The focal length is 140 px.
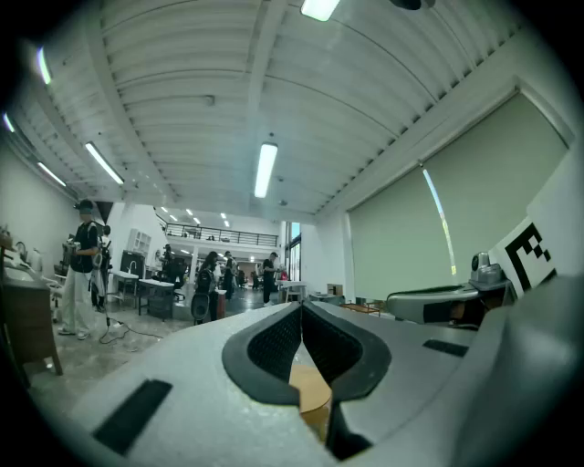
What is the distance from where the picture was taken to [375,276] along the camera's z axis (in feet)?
6.84

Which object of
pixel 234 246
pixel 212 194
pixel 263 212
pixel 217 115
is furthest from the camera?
pixel 234 246

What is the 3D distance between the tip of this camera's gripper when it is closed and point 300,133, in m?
1.98

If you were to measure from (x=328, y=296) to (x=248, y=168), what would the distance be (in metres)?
2.61

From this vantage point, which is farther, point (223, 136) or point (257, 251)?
point (257, 251)

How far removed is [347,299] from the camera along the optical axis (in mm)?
2357

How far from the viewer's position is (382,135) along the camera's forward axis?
145.9cm

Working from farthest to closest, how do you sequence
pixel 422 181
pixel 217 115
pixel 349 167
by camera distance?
pixel 349 167 > pixel 422 181 > pixel 217 115

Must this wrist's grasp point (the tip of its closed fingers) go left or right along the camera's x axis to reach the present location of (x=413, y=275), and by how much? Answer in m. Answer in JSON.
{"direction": "right", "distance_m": 1.550}

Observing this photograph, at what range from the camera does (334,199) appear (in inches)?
116.66

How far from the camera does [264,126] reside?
4.724 feet

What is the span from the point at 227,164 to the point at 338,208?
2345 millimetres

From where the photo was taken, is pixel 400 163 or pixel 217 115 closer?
pixel 217 115

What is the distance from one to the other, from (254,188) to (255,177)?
0.30m

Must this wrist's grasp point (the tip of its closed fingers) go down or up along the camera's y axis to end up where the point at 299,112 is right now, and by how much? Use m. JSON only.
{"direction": "up", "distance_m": 1.434}

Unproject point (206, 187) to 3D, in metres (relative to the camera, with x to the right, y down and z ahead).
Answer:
(-1.910, -0.982, 2.562)

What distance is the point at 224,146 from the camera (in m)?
1.68

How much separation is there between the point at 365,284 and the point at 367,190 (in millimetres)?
1697

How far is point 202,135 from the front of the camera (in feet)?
4.69

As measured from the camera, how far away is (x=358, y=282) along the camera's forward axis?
2434 millimetres

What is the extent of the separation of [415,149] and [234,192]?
328.7 centimetres

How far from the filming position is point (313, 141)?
1.68m

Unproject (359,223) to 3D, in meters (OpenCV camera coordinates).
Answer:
(1.238, -0.192, 2.610)

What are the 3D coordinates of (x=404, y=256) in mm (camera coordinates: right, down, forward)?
(1522, 328, 1653)

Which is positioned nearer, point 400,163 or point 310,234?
point 400,163

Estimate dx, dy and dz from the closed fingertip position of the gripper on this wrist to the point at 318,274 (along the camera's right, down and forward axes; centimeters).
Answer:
(54.4, 99.9, 337.2)

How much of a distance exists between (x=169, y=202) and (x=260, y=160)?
296.6 centimetres
